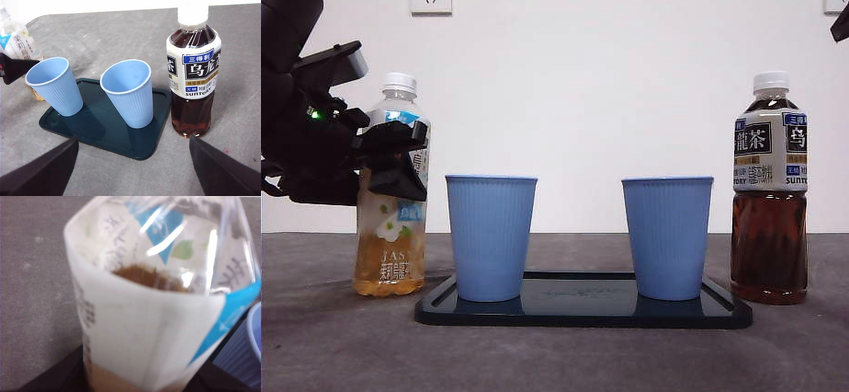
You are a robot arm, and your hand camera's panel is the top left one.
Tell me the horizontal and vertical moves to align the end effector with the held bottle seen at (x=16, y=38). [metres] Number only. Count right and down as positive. (-0.222, -0.049)
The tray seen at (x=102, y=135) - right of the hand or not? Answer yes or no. no
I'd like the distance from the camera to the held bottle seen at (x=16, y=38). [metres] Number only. 0.349
